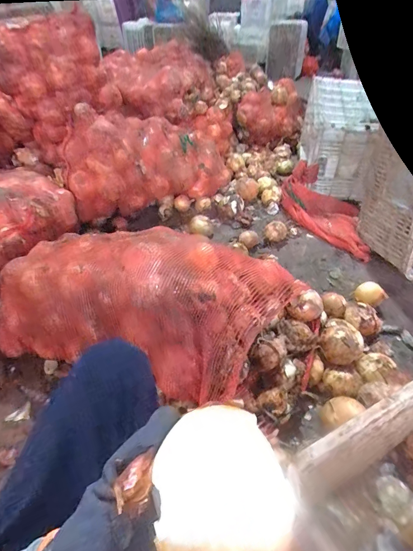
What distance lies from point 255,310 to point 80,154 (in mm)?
802

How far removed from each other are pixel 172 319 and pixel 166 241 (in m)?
0.20

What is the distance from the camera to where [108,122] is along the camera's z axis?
1.16m

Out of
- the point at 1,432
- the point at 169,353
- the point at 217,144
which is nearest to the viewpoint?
the point at 169,353

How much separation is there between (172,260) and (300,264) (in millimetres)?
590

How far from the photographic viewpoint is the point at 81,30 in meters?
1.14

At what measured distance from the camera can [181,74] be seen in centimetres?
142.3

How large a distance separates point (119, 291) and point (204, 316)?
0.17 m

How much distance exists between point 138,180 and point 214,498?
1.16 meters

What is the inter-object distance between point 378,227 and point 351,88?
73.8 cm

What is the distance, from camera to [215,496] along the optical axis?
195 millimetres

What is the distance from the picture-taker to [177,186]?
1.31 meters

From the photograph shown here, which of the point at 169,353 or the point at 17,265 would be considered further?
the point at 17,265

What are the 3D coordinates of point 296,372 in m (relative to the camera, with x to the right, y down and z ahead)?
(0.195, 0.211, 0.723)

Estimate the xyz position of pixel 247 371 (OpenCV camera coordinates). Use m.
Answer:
(0.084, 0.195, 0.681)

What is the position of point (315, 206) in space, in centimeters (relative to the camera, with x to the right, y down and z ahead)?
(43.3, -27.3, 131.9)

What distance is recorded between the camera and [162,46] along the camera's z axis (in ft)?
7.34

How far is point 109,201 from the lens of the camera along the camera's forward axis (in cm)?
118.8

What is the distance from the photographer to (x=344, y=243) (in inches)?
46.11

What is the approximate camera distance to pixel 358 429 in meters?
0.43

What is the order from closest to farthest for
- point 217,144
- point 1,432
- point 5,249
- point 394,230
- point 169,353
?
point 169,353
point 1,432
point 5,249
point 394,230
point 217,144

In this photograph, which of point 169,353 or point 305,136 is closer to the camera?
point 169,353

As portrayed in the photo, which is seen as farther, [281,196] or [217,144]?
[217,144]
